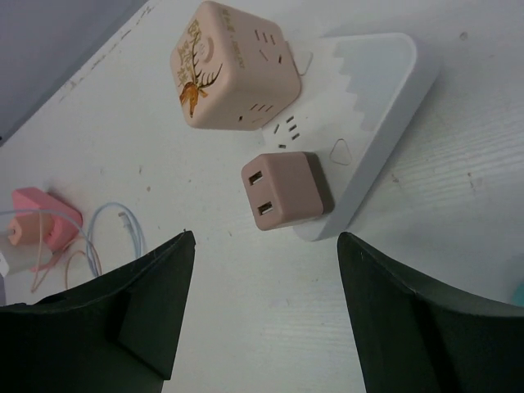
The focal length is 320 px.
(1) Suppose the right side of the image were blacked out. Would the white socket adapter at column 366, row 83 be hidden?
Solution: yes
(2) If the picture were gradually cropped from its left side, which of the beige cube socket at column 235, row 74 or the white socket adapter would survive longer?
Solution: the white socket adapter
